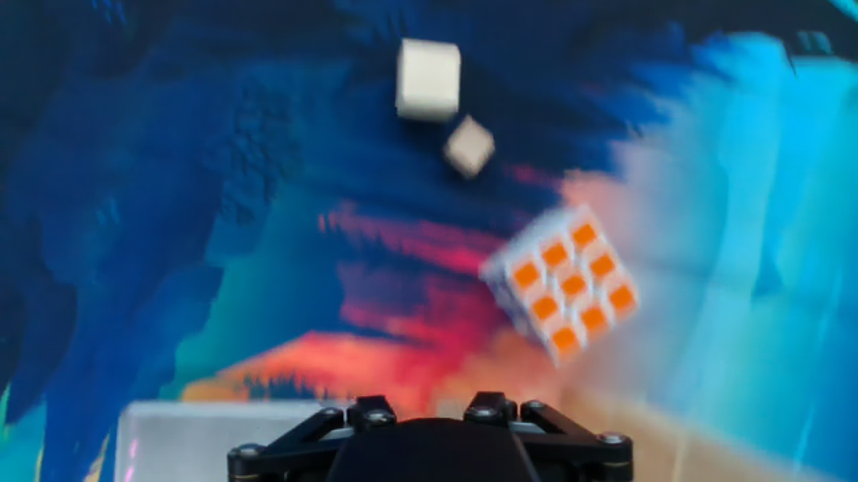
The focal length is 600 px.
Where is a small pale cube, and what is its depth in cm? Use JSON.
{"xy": [431, 59], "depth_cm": 32.7}
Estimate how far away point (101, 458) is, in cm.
32.2
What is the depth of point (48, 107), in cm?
32.0
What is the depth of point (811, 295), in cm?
40.0
